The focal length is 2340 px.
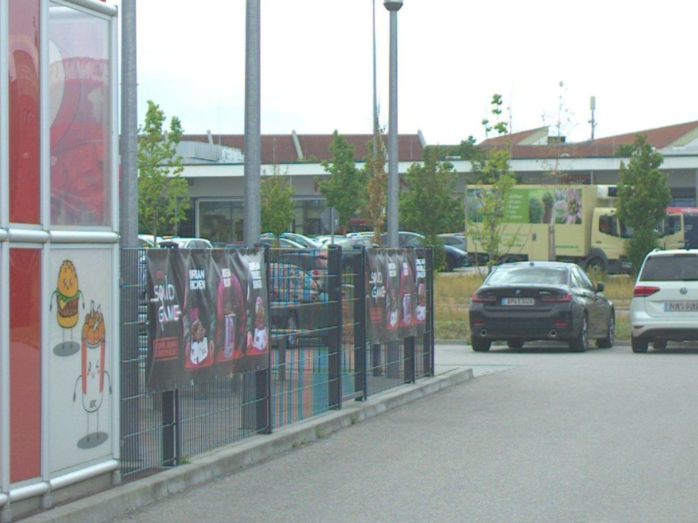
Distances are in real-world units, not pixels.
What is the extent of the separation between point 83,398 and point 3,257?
58.3 inches

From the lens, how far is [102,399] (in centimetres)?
1193

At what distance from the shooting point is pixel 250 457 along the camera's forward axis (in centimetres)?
1426

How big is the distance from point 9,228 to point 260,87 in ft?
19.2

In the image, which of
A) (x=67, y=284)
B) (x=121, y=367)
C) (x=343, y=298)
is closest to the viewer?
(x=67, y=284)

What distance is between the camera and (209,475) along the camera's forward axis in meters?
13.2

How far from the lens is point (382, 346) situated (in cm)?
1933

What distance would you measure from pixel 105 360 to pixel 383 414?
270 inches

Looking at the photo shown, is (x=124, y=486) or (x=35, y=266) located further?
(x=124, y=486)

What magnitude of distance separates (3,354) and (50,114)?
1345mm

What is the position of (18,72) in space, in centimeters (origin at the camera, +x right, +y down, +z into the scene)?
(-151, -85, 1058)

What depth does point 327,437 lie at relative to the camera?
53.7 feet

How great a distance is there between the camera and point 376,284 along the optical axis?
63.2 feet

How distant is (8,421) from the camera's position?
10527 mm

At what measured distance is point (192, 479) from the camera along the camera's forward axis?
12938 mm

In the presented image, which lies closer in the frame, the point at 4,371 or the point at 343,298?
the point at 4,371

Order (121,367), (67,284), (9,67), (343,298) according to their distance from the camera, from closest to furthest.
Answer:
(9,67) < (67,284) < (121,367) < (343,298)

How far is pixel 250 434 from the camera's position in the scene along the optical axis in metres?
14.9

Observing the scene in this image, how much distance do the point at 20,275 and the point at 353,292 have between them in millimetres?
7747

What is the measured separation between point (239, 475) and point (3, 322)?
12.4ft

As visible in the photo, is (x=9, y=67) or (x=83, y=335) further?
(x=83, y=335)

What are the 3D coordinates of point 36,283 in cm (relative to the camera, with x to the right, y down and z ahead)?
(-146, 10, 1089)

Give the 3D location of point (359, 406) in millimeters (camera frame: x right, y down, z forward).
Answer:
(84, 1140, 18607)
